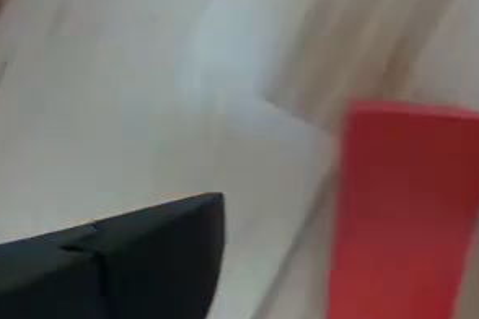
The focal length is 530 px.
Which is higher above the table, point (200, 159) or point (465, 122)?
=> Point (465, 122)
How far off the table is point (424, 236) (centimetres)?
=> Approximately 1.8 cm
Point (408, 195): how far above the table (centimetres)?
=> Approximately 2.1 cm
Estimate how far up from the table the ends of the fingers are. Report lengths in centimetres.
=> Approximately 1.5 cm
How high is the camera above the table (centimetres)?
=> Approximately 12.2 cm
